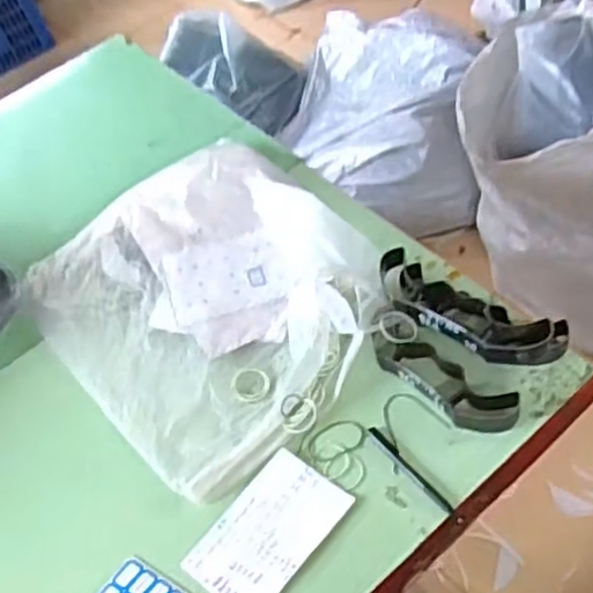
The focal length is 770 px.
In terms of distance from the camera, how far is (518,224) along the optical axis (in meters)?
1.562

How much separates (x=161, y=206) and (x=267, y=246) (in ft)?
0.531

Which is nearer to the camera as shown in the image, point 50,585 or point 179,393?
point 50,585

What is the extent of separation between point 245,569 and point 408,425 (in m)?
0.220

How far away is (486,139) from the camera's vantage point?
1648 mm

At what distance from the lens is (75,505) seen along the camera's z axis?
840 millimetres

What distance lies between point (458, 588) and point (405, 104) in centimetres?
114.8

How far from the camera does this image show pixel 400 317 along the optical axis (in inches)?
34.05

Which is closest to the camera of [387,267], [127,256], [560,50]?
[387,267]

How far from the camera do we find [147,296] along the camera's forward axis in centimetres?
97.1

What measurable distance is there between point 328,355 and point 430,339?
0.118m

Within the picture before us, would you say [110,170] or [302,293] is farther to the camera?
[110,170]

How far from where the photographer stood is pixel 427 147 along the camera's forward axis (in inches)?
69.50

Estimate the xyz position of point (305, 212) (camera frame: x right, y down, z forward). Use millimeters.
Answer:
(13, -105, 965)

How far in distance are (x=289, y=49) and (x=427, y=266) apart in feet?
5.723

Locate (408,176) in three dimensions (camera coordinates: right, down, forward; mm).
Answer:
(264, -280, 1787)

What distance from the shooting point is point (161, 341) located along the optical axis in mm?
934

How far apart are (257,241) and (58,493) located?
0.376m

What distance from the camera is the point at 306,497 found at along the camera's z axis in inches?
30.64

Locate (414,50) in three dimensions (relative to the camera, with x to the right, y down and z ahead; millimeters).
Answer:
(290, -599, 1877)

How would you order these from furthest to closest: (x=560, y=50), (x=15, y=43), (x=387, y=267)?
(x=15, y=43) → (x=560, y=50) → (x=387, y=267)

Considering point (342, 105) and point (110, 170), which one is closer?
point (110, 170)

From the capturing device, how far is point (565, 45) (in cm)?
134.9
